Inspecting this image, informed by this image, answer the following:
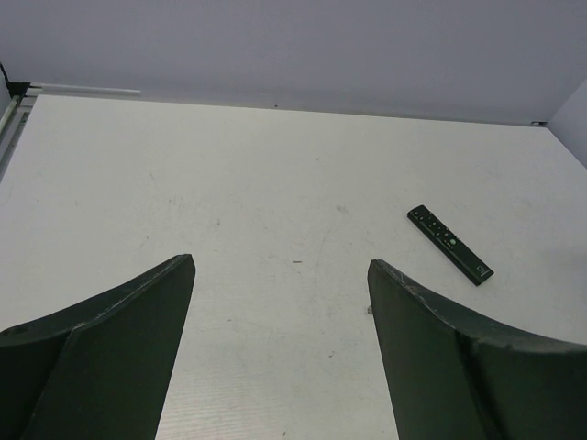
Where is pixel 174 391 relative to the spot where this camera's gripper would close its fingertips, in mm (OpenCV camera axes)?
(-114, 154, 216)

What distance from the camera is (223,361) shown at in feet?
1.288

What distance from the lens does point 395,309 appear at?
0.367 feet

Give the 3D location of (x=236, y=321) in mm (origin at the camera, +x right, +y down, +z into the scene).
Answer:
(-65, 114, 424)

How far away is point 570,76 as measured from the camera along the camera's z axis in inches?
31.76

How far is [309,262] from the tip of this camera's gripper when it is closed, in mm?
349

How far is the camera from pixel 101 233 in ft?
1.517

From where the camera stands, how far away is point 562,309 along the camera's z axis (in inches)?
20.77

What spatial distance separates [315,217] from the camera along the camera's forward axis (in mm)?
548

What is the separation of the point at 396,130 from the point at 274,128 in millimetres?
256

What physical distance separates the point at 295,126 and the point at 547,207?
0.498 metres

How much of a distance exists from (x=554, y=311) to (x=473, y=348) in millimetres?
587

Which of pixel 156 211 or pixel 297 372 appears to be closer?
pixel 297 372

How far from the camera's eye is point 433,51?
0.703m

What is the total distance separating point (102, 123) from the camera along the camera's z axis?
0.589 metres

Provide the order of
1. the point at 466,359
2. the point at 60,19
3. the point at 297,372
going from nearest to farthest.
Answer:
1. the point at 466,359
2. the point at 297,372
3. the point at 60,19

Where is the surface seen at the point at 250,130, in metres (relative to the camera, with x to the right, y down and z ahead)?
(-0.073, -0.168, 0.647)

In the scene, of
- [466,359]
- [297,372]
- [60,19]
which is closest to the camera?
[466,359]

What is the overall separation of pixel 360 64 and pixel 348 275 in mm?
439

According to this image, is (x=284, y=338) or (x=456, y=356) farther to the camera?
(x=284, y=338)

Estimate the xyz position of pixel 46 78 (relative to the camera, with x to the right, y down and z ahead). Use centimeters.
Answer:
(-43.2, -25.7, 62.7)

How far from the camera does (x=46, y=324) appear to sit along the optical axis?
8.0 cm

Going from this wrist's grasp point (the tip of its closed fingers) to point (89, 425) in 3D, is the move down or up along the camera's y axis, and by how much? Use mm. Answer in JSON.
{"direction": "down", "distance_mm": 27}

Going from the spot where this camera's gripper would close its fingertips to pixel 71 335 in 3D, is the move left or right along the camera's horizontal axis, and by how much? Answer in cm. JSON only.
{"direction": "left", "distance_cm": 3.8}

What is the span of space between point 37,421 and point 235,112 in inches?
25.95

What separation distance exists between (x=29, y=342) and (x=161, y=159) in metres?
0.539
